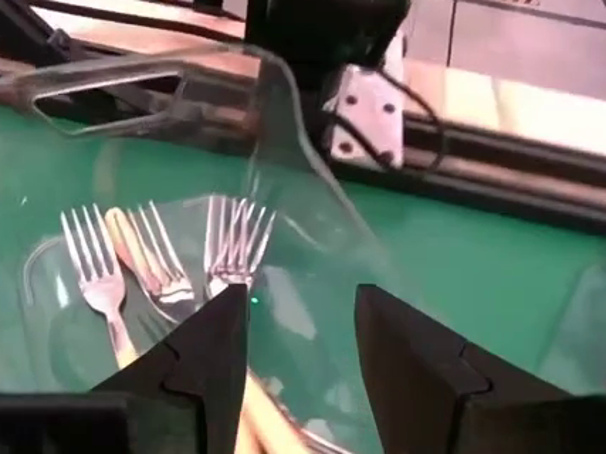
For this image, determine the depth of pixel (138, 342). Estimated at 236 millimeters.
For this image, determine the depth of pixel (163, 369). Estimated at 63 millimeters.
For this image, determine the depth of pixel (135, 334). Estimated at 238 millimeters.
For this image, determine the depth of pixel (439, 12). Estimated at 2422 millimeters.
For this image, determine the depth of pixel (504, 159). Estimated at 376 millimeters.
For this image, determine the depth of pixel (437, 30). Estimated at 2292 millimeters.
